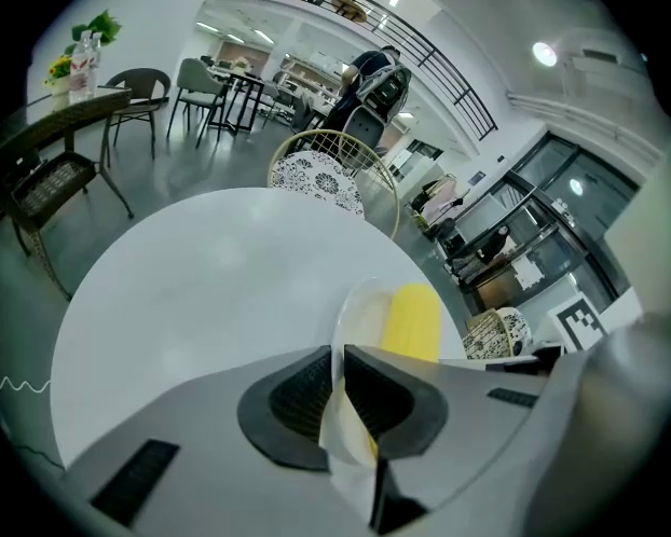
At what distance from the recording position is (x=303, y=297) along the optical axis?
14.4 cm

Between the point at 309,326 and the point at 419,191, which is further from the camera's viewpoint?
the point at 419,191

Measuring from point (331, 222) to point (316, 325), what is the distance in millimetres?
147

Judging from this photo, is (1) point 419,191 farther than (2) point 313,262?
Yes

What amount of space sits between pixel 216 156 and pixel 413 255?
2.94m

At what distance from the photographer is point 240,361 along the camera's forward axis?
9.0 centimetres

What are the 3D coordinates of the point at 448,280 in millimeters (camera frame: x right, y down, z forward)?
(2133, 238, 2730)

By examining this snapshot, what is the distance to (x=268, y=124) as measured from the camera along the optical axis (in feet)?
7.52

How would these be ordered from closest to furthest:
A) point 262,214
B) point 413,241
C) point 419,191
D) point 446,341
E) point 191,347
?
point 191,347 → point 262,214 → point 446,341 → point 413,241 → point 419,191

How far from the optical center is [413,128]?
13.591 feet

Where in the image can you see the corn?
(411, 322)

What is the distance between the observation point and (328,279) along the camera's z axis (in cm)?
17.1

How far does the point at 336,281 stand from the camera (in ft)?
0.57

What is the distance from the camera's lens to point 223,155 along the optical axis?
133.9 centimetres

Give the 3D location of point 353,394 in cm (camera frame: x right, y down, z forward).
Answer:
(1.2, 8.2, 9.1)

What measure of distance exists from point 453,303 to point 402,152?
5599mm

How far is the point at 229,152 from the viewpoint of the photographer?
140.7 centimetres

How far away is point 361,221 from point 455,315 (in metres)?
2.73
